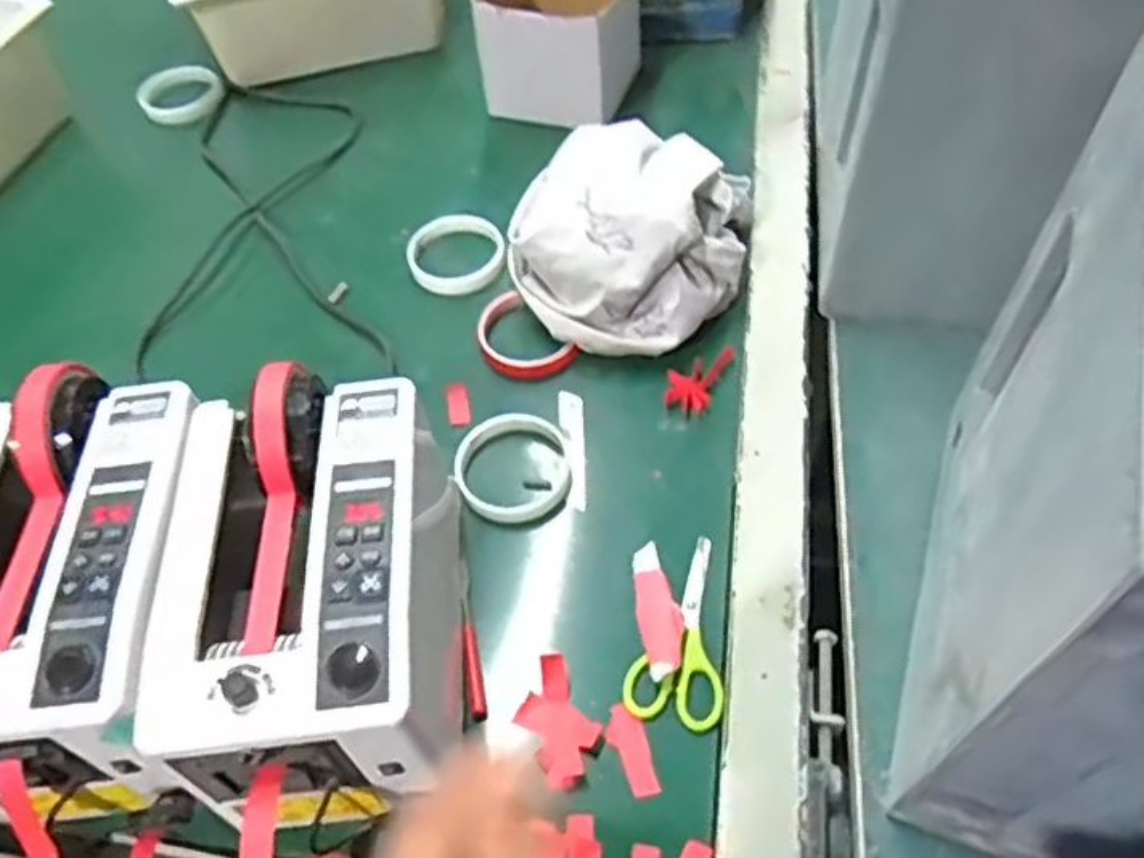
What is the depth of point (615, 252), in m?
0.690
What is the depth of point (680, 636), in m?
0.578
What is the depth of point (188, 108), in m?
0.969
